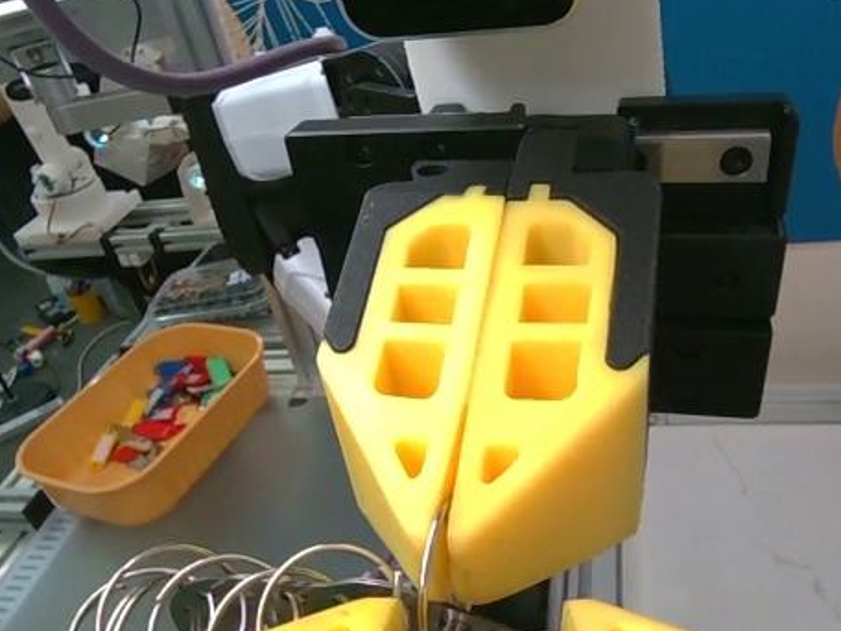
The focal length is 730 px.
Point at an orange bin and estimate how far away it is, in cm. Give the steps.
Location: (128, 497)
Opposite edges: (61, 507), (255, 334)
Span in the image = √((255 - 61)² + (507 - 334)²) = 260 px
Real span ≈ 24.8 cm
Distance from the camera = focal length × real span / span in the image = 730 × 24.8 / 260 = 69.6 cm
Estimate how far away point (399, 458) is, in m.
0.099
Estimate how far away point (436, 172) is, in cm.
13.5
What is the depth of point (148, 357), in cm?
81.0
